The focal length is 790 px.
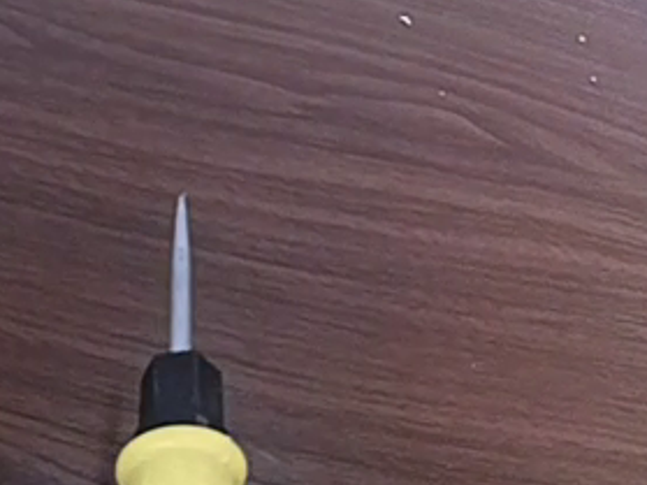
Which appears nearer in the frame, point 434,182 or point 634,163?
point 434,182

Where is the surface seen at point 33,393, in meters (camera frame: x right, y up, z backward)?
(-0.080, -0.044, -0.209)

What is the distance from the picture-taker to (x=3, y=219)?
24.2 cm

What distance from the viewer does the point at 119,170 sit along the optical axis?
268mm

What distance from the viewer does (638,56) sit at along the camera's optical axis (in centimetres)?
42.9

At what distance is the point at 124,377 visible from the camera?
0.22 metres

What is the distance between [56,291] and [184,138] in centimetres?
8.3

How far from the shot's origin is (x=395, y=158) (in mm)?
312

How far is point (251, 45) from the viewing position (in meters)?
0.33

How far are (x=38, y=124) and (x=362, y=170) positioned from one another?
0.405 feet

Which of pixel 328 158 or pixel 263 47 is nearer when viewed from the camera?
pixel 328 158

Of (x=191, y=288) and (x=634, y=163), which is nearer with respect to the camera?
(x=191, y=288)

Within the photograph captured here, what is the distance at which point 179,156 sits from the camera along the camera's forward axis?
0.28 meters

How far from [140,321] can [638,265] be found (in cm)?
20.5

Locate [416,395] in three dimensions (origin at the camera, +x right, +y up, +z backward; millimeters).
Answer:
(30, -48, -246)

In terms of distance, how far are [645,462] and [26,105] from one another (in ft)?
0.85

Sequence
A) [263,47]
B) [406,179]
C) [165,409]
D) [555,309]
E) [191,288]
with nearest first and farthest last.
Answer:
[165,409]
[191,288]
[555,309]
[406,179]
[263,47]

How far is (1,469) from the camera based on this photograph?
0.19 metres

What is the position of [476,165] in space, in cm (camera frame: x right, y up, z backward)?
(6.4, 3.1, -32.3)

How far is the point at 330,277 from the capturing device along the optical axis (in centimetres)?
26.6

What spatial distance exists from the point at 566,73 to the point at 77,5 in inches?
9.69

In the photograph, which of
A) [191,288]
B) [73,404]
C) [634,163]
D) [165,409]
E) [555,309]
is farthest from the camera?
[634,163]

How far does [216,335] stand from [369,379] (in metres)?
0.05
